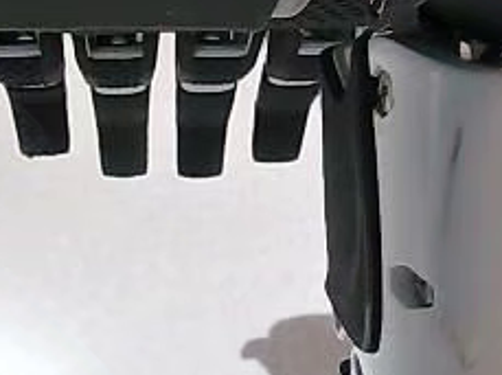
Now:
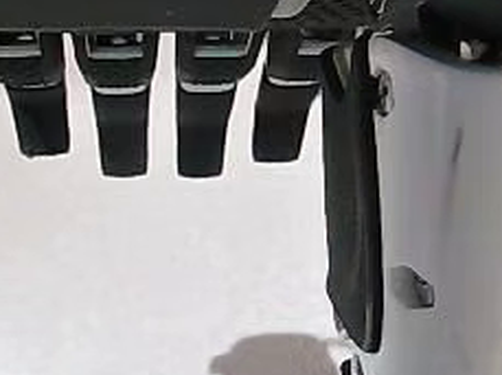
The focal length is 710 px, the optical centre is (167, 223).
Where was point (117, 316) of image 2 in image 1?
[189, 259]
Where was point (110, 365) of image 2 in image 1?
[183, 305]
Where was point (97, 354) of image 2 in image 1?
[170, 294]
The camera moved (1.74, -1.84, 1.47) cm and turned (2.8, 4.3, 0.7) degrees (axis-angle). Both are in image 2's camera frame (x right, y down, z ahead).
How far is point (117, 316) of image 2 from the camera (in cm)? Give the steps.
Same point in image 1: (189, 259)
Lens distortion: small
Without the rotation = (189, 259) rotated by (-2.8, -4.3, -0.7) degrees = (136, 294)
Shift in y = 294 - 316 = -22 px
Pixels from centre = 294 - 223 = 71 px
Depth = (focal length * move down - pixels from centre * move ahead) / shift = (710 * (-1.84) - 71 * 1.47) / (-22) = (-1306.4 - 104.37) / (-22) = -1410.77 / (-22) = 64.1 cm
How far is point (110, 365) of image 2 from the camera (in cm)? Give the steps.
Same point in image 1: (183, 305)
Lens distortion: small
Without the rotation = (183, 305) rotated by (-2.8, -4.3, -0.7) degrees = (131, 341)
Shift in y = 341 - 365 = -24 px
Pixels from centre = 341 - 223 = 118 px
Depth = (focal length * move down - pixels from centre * move ahead) / shift = (710 * (-1.84) - 118 * 1.47) / (-24) = (-1306.4 - 173.46) / (-24) = -1479.86 / (-24) = 61.7 cm
